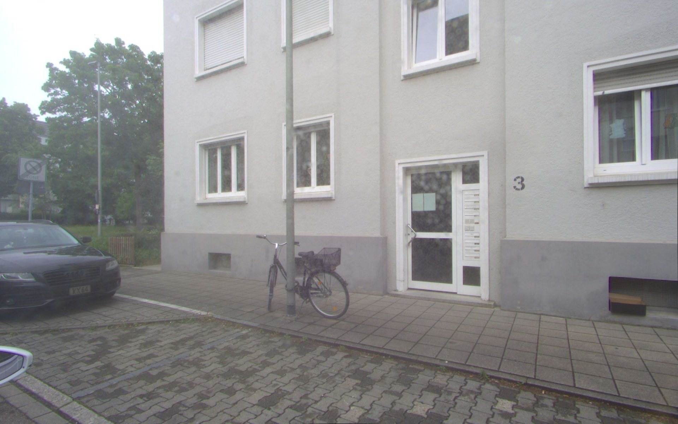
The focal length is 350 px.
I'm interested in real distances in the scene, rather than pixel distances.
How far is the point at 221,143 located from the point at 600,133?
7.69 metres

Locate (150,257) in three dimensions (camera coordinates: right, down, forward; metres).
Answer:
(-6.22, 1.24, 11.41)

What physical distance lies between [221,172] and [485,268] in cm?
653

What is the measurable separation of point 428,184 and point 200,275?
5.87 meters

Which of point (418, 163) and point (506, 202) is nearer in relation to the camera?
point (506, 202)

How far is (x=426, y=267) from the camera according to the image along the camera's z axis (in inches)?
241

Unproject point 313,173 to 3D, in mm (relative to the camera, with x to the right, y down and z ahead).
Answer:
(-556, -909, 7302)

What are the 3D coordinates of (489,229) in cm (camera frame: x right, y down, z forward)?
(236, 16, 543)

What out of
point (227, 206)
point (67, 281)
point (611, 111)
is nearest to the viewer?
point (611, 111)

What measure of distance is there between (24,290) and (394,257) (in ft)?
18.4

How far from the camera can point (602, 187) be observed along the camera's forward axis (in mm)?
4594

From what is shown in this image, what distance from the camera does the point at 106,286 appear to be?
575 centimetres

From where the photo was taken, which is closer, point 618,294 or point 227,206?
point 618,294

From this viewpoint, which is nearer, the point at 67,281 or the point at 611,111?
the point at 611,111

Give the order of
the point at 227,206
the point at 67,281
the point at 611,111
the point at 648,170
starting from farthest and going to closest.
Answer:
the point at 227,206 > the point at 67,281 > the point at 611,111 > the point at 648,170

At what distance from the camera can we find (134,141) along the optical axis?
25.4 meters

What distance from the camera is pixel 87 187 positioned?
36.0 m

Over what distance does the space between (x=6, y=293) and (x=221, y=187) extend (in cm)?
467

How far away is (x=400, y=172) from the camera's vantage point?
620 centimetres

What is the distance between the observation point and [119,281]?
20.0 ft

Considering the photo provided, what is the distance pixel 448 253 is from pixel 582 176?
2.19 meters

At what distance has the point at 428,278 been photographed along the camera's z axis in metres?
6.09

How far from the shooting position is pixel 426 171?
6.18 m
